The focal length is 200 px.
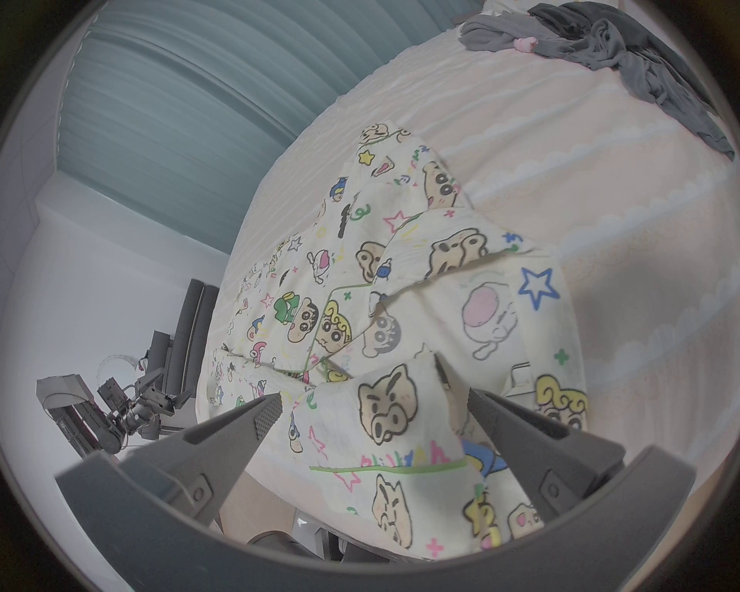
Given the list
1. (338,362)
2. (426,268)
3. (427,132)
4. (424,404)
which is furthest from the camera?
(427,132)

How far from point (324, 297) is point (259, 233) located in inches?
20.13

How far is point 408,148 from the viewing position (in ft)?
0.558

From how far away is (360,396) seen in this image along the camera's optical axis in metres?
0.121

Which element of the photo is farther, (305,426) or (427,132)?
(427,132)

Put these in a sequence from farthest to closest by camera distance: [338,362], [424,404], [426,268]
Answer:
[338,362], [426,268], [424,404]

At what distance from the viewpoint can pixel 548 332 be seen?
0.272 ft

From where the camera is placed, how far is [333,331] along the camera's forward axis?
0.177m

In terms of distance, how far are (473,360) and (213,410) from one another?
56.3 cm

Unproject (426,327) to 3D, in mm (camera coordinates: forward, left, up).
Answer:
(127, -37, -20)

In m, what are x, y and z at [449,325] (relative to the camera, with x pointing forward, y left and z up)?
(0.116, -0.048, -0.018)

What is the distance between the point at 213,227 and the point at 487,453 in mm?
2517

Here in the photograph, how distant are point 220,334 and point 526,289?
27.48 inches

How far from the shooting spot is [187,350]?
1466 millimetres

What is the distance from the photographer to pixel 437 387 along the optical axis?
97mm

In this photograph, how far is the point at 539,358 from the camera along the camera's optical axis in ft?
0.268

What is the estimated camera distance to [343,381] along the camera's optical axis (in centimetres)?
14.0

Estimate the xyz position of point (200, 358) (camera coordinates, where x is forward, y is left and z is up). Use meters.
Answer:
(1.528, 1.639, -0.605)

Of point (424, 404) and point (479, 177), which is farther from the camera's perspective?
point (479, 177)

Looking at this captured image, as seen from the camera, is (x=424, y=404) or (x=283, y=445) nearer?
(x=424, y=404)

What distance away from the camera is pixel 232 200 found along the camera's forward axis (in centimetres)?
150.6

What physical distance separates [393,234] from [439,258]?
6.9 cm

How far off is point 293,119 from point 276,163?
37.3 centimetres
